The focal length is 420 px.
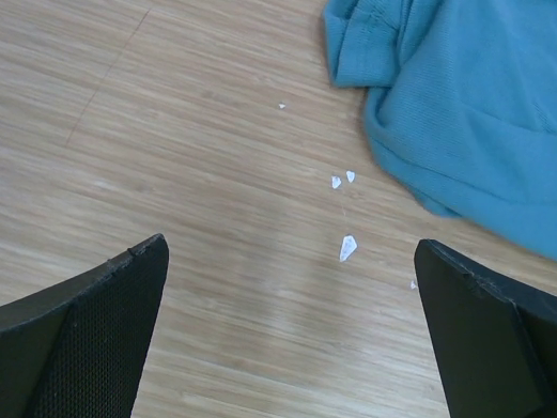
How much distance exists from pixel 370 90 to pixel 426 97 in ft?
0.124

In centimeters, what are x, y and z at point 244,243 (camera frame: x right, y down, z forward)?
(-2.0, 2.0, 24.8)

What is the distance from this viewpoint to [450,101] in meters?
0.248

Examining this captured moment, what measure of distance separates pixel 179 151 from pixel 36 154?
0.260 ft

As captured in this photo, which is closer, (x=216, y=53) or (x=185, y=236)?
(x=185, y=236)

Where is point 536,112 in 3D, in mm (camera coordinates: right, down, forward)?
(182, -68, 283)

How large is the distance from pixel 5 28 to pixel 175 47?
10.0cm

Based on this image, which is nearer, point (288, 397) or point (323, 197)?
point (288, 397)

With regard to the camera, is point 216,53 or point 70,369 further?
point 216,53

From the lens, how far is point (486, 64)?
0.278 m

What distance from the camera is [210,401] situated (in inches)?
9.04

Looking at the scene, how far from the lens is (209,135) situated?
258mm

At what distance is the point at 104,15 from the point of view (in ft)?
0.875

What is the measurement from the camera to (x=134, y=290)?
0.403ft

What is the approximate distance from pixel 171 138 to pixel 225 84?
0.158 feet

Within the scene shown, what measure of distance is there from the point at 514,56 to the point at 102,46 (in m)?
0.275

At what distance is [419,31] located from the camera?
26.7 centimetres

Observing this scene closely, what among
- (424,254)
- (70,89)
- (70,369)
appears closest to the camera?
(70,369)

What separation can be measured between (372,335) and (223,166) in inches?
5.25

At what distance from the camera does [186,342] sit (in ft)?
0.769

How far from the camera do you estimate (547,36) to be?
282 millimetres

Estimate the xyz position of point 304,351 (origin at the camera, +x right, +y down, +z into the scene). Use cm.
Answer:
(1.5, 8.1, 23.9)

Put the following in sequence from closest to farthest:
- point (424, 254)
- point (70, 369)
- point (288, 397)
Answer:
point (70, 369), point (424, 254), point (288, 397)
